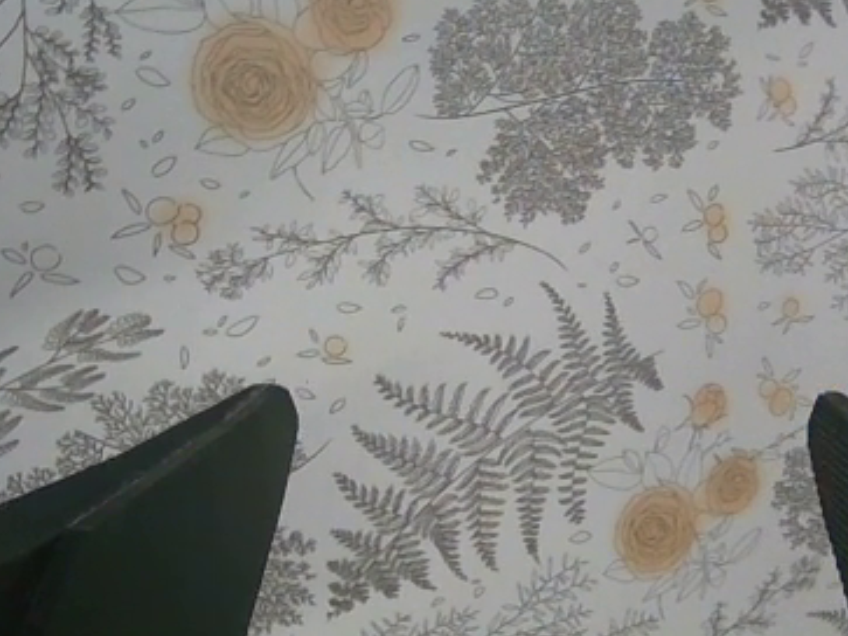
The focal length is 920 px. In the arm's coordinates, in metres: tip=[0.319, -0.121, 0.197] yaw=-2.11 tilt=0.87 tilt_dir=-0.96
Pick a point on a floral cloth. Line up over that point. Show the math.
Floral cloth: at (561, 101)
Where the gripper would land: (315, 297)
Error right in the picture: about 0.093 m
Error up in the picture: about 0.071 m
Picture right, in the arm's axes = (cos(yaw), sin(yaw)) = (cos(-2.11), sin(-2.11)) = (-0.513, -0.858)
Picture up, in the arm's axes = (-sin(yaw), cos(yaw)) = (0.858, -0.513)
Move = error right * picture right + error up * picture up = 0.093 * (-0.513, -0.858) + 0.071 * (0.858, -0.513) = (0.013, -0.116) m
Target = tip + move = (0.319, -0.121) + (0.013, -0.116) = (0.332, -0.237) m
Length of the move = sqrt(0.013^2 + (-0.116)^2) = 0.117 m
Already lined up (within 0.02 m)? 0.117 >= 0.02, so no
